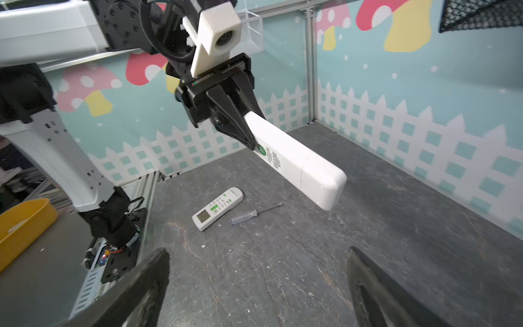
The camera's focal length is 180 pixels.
Annotating this image, I draw a line starting at the held remote at pixel x=297, y=164 and ending at the gripper. Does it head left or right?

left

If the gripper and the held remote at pixel x=297, y=164 were listed in the camera's left-to-right order, would the held remote at pixel x=297, y=164 come first?

no

